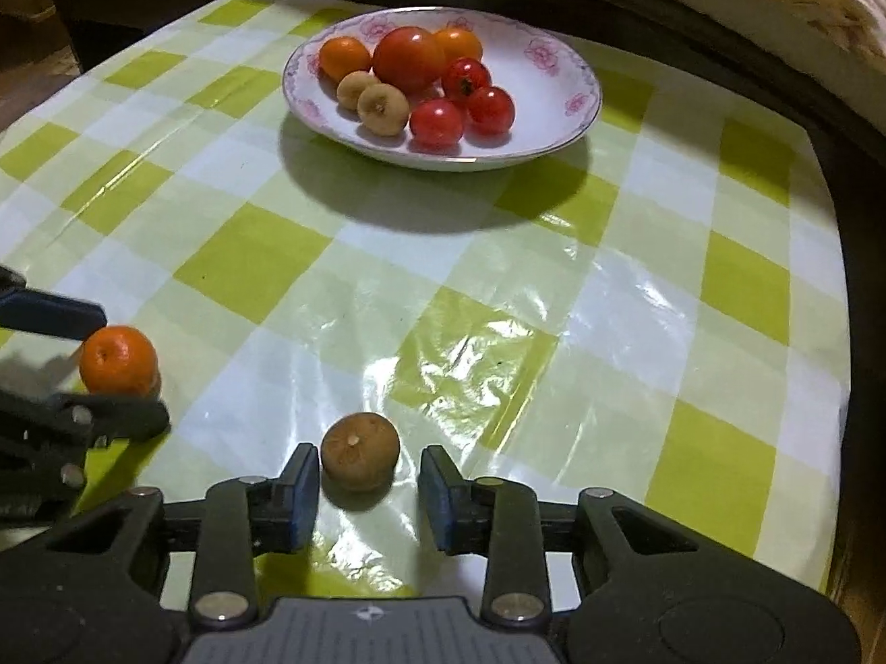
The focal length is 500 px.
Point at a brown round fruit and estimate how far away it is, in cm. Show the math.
Location: (359, 449)
Endpoints: (360, 412), (360, 491)
Size in the image = 491 - 412 = 79 px
Physical size: about 2.2 cm
Depth = focal length * physical size / size in the image = 500 * 2.2 / 79 = 13.9 cm
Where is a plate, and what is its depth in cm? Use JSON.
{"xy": [553, 87], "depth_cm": 26.2}
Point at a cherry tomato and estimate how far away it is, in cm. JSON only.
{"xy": [490, 108], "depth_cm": 23.7}
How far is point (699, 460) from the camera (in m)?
0.160
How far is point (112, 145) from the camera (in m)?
0.280
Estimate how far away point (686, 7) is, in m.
0.226
